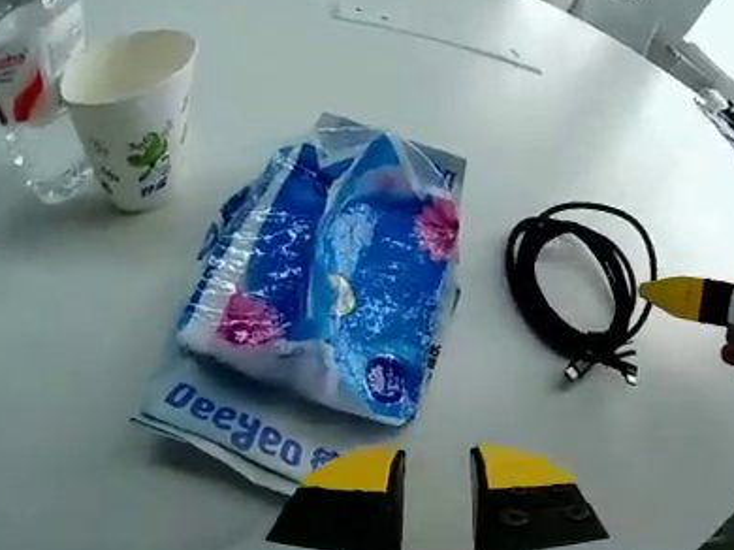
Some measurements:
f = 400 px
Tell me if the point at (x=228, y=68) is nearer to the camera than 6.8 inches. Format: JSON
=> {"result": false}
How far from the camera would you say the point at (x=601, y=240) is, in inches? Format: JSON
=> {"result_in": 10.3}
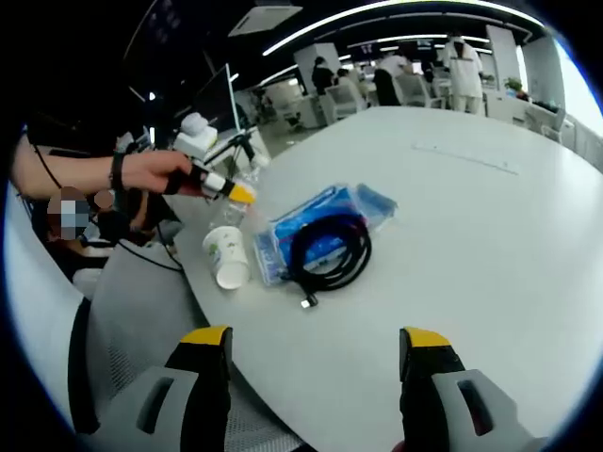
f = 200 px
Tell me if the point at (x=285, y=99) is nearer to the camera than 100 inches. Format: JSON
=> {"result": false}
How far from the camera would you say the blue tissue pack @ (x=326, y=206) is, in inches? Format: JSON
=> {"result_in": 11.5}
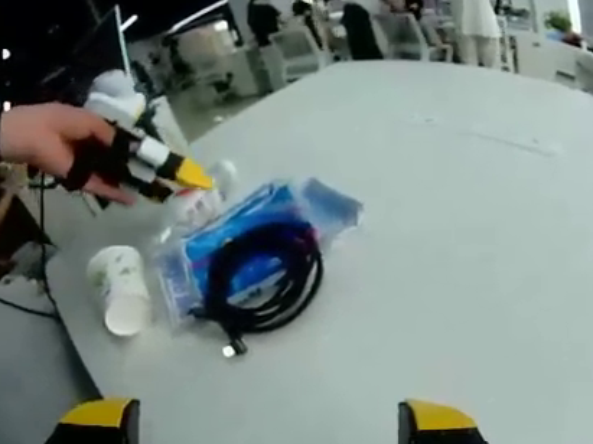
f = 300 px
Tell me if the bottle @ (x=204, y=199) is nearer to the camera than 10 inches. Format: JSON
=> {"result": false}
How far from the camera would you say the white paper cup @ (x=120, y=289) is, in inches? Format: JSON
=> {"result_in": 9.8}
